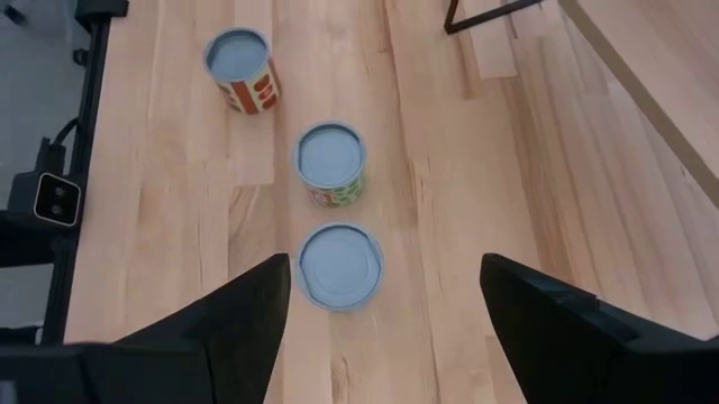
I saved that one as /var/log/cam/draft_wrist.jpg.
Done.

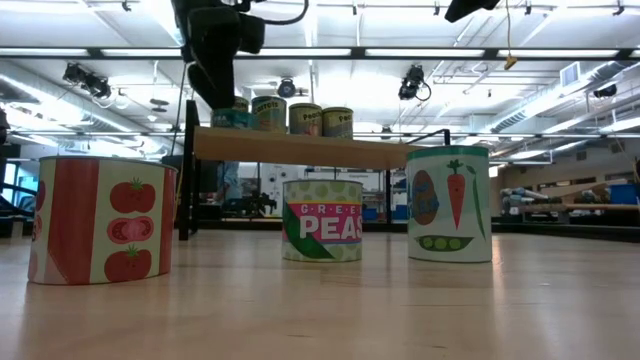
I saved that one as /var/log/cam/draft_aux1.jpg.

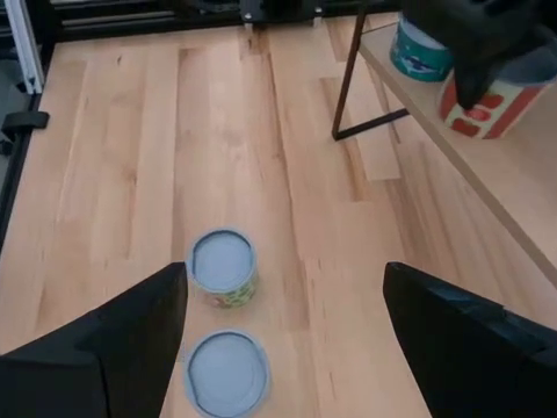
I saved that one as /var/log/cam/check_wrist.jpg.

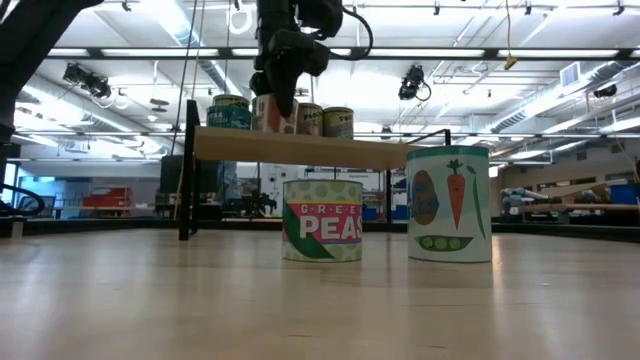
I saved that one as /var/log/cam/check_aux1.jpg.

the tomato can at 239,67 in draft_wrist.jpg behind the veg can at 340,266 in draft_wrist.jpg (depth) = 3.4 inches.
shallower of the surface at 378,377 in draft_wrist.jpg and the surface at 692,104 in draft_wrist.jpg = The surface at 692,104 in draft_wrist.jpg.
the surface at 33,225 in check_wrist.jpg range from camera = 16.5 inches.
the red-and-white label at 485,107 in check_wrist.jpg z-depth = 10.7 inches.
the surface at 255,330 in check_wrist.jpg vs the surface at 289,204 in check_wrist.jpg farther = The surface at 289,204 in check_wrist.jpg.
